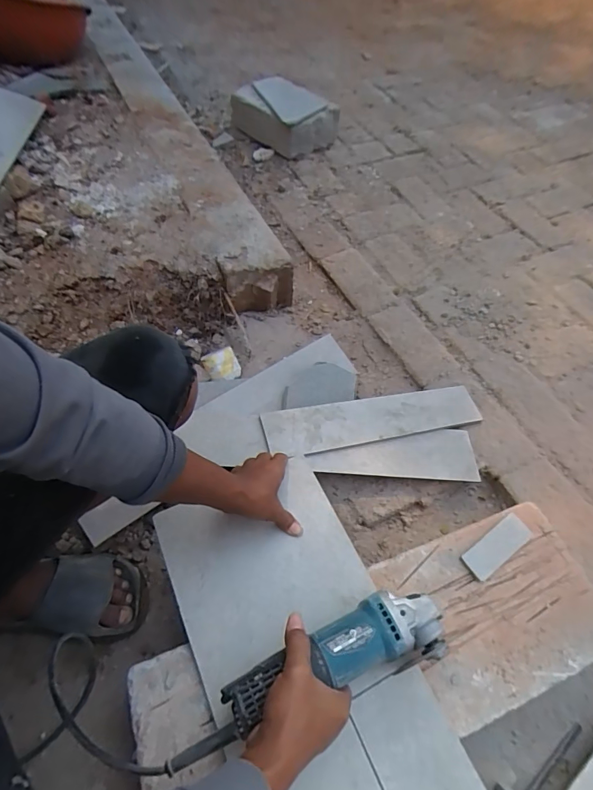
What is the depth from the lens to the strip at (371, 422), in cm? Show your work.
Opposite edges: (264, 437), (476, 406)
Physical size parallel to the image plane: about 38.3 cm
Apparent size = sqrt((476 - 264)^2 + (437 - 406)^2) = 214 px
Focal length: about 420 px
Distance from the camera = focal length * physical size / apparent size = 420 * 38.3 / 214 = 75.2 cm
